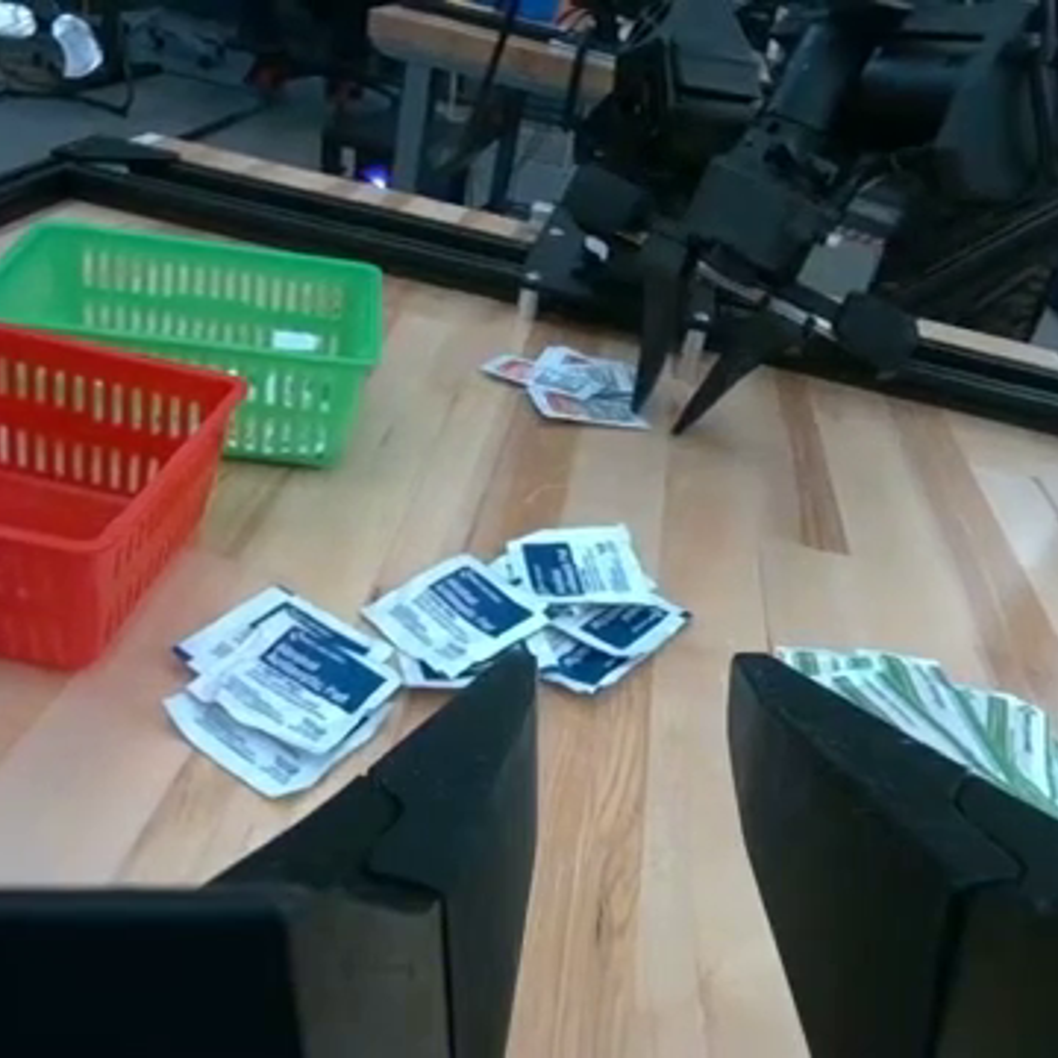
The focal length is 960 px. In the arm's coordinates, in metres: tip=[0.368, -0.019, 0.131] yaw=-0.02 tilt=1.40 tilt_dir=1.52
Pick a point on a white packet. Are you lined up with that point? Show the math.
White packet: pixel (459, 615)
Going straight down, the gripper lands: below the image
Offset right in the image ≈ -0.023 m
Offset up in the image ≈ 0.192 m
Image right, in the arm's axes = (cos(yaw), sin(yaw)) = (cos(-0.02), sin(-0.02)) = (1.000, -0.020)
Image up, in the arm's axes = (-sin(yaw), cos(yaw)) = (0.020, 1.000)
Move = offset right * image right + offset up * image up = -0.023 * (1.000, -0.020) + 0.192 * (0.020, 1.000) = (-0.019, 0.192) m
Target = tip + move = (0.368, -0.019) + (-0.019, 0.192) = (0.349, 0.173) m
Length of the move = sqrt((-0.019)^2 + 0.192^2) = 0.193 m
Lined up (within 0.02 m)? 0.193 >= 0.02, so no
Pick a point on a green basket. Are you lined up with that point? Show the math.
Green basket: pixel (257, 312)
Going straight down, the gripper lands: below the image
Offset right in the image ≈ -0.140 m
Offset up in the image ≈ 0.367 m
Image right, in the arm's axes = (cos(yaw), sin(yaw)) = (cos(-0.02), sin(-0.02)) = (1.000, -0.020)
Image up, in the arm's axes = (-sin(yaw), cos(yaw)) = (0.020, 1.000)
Move = offset right * image right + offset up * image up = -0.140 * (1.000, -0.020) + 0.367 * (0.020, 1.000) = (-0.133, 0.370) m
Target = tip + move = (0.368, -0.019) + (-0.133, 0.370) = (0.235, 0.351) m
Length of the move = sqrt((-0.133)^2 + 0.370^2) = 0.393 m
Lined up (within 0.02 m)? 0.393 >= 0.02, so no
